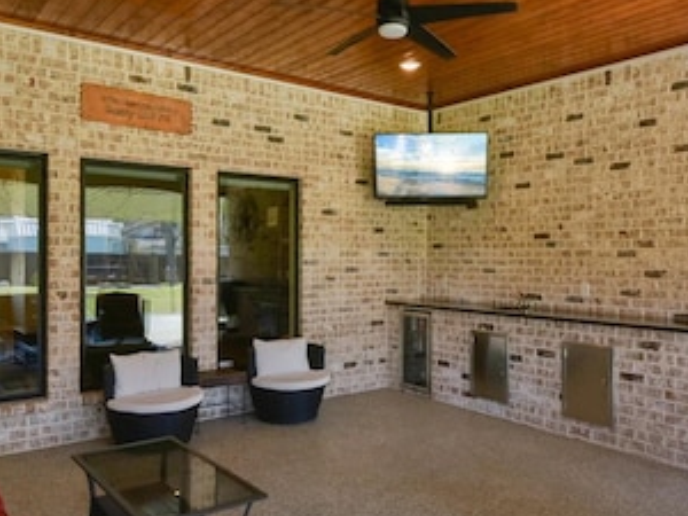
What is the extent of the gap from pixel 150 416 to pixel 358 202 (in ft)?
10.9

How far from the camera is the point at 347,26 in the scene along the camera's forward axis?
16.4 ft

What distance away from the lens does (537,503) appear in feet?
13.4

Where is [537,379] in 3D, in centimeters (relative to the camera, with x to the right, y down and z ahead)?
(179, 112, 588)

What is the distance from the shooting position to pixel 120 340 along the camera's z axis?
19.2ft

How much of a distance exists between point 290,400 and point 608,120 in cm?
388

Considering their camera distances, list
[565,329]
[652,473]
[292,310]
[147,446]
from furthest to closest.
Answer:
1. [292,310]
2. [565,329]
3. [652,473]
4. [147,446]

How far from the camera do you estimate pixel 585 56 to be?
5.70m

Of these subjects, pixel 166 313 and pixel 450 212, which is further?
pixel 450 212

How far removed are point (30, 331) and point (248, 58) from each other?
3.02 m

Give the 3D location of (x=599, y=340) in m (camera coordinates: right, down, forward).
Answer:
(2.18, 0.70, 5.41)

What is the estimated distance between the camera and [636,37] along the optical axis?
5188 mm

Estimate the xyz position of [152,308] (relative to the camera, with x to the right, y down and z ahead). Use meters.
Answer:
(-1.76, 0.46, 6.01)

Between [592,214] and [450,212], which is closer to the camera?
[592,214]

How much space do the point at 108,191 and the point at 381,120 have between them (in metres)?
3.16

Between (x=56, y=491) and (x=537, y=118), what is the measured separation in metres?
5.32

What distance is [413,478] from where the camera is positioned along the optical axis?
4.56m

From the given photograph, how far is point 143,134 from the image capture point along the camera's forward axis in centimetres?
576

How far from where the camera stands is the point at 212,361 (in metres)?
6.19

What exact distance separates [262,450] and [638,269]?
358 cm

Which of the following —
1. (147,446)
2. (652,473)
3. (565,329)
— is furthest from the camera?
(565,329)

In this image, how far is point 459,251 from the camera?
735 centimetres

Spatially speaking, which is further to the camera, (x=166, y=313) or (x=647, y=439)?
(x=166, y=313)
